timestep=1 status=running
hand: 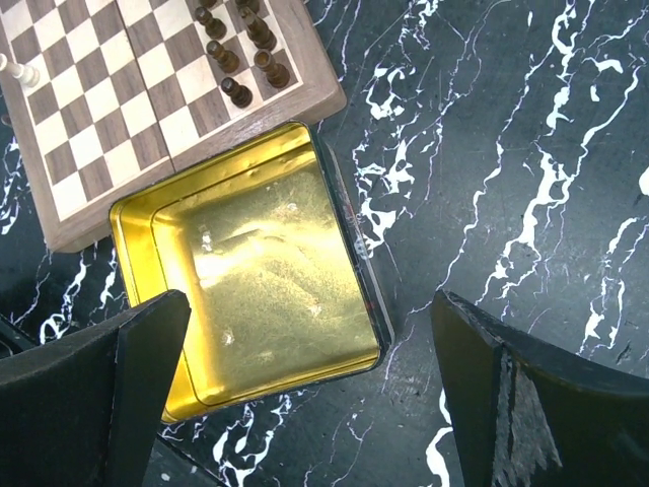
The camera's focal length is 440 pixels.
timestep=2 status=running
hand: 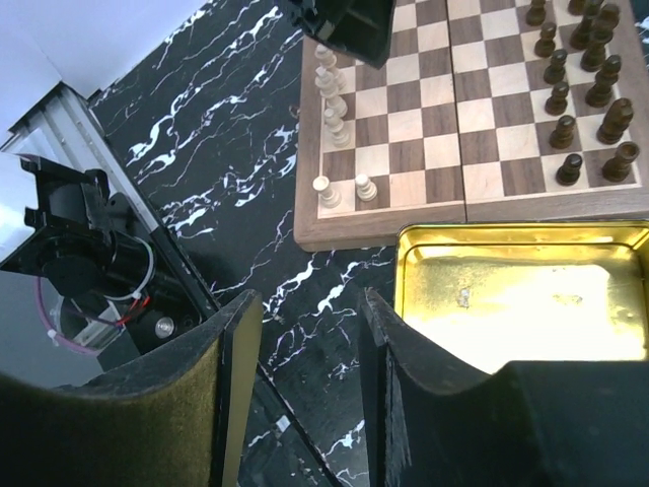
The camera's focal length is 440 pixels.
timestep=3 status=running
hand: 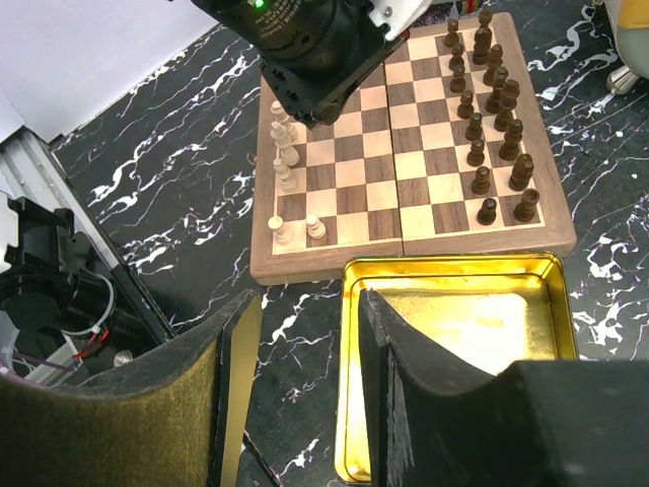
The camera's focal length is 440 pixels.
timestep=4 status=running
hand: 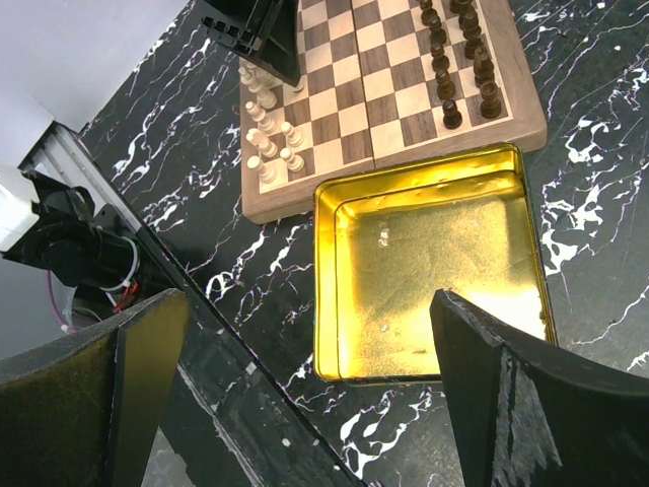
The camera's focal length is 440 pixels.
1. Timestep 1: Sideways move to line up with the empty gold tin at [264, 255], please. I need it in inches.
1.6 inches left
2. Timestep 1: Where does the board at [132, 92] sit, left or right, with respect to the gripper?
left
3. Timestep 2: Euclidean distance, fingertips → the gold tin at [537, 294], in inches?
9.5 inches
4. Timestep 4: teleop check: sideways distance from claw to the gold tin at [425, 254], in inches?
3.6 inches right
